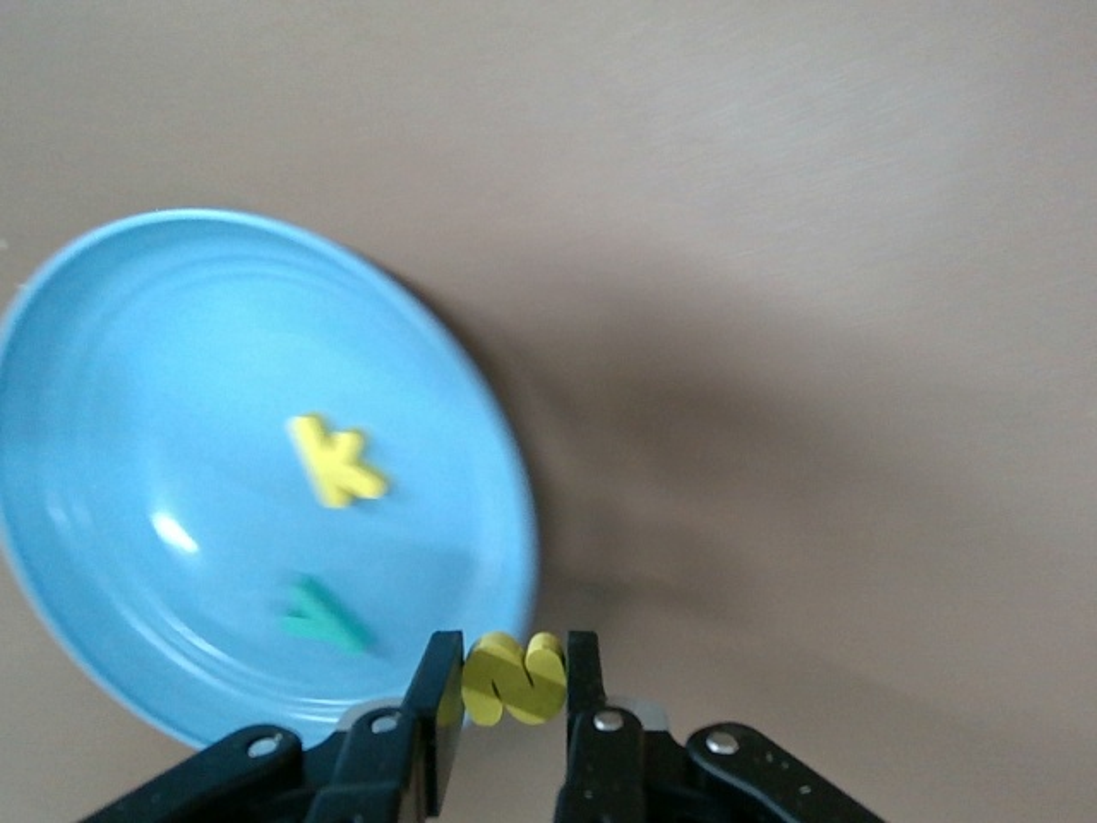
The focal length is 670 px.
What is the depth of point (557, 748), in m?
0.246
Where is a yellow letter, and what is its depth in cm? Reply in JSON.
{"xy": [497, 681], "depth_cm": 15.0}
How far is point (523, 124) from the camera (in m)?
0.191
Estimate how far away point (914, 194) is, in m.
0.176
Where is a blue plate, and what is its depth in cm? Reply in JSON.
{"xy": [180, 552], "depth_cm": 24.9}
